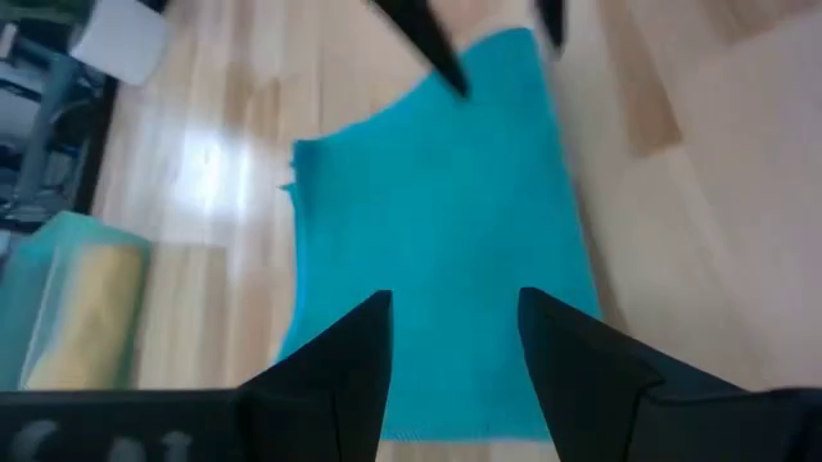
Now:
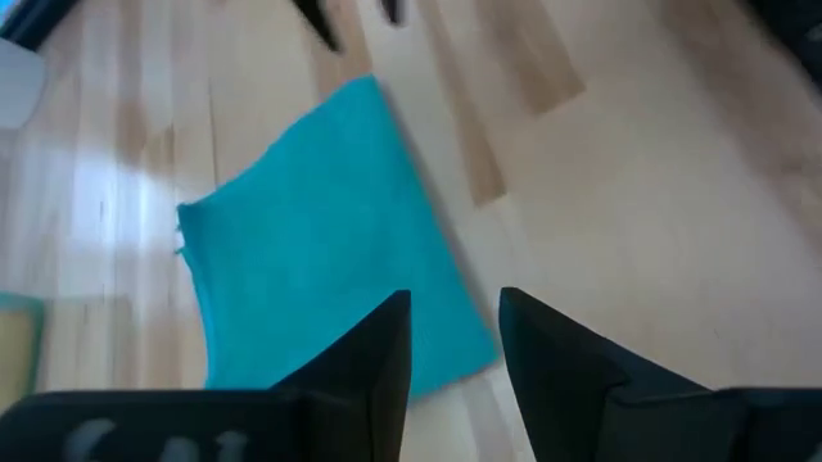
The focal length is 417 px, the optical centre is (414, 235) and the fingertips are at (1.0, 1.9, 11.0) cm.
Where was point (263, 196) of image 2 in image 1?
[379, 146]
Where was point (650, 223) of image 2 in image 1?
out of view
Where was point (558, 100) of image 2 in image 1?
[761, 27]
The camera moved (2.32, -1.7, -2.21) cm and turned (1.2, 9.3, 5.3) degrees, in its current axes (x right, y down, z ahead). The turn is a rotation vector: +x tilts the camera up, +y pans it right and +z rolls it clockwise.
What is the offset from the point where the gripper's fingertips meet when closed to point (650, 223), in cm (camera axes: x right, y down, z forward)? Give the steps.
Match in image 1: out of view, so can't triangulate
Estimated depth ≈ 14.0 cm
Right of the camera = (x − centre x) × depth ÷ focal length = (650 − 414) × 14.0 ÷ 417 = 7.9 cm
Down from the camera = (y − centre y) × depth ÷ focal length = (223 − 235) × 14.0 ÷ 417 = -0.4 cm
From the fingertips = (right, down, depth) − fingertips = (7.9, -0.4, 14.0) − (1.0, 1.9, 11.0) = (6.9, -2.3, 3.0) cm
Would the fingertips close on that exact spot? no
